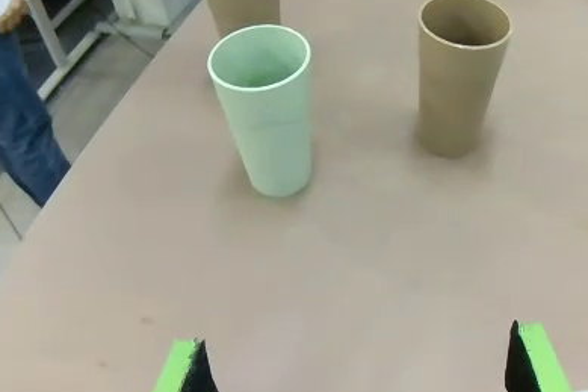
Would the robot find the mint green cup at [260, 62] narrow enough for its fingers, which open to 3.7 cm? No
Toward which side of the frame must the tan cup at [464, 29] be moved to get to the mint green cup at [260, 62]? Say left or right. Left
